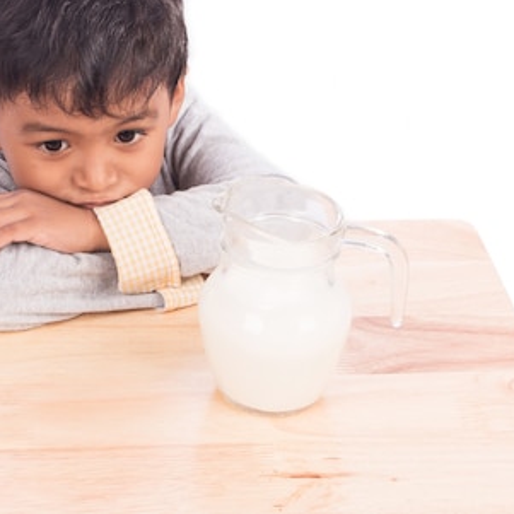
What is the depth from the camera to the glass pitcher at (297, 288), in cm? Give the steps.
Edge pixels: (281, 178), (281, 414)
True size parallel to the image plane ≈ 15.4 cm
Size in pixels = 414 - 178 = 236 px
Focal length ≈ 2440 px
Distance from the camera = focal length * true size / size in pixels = 2440 * 15.4 / 236 = 159.2 cm
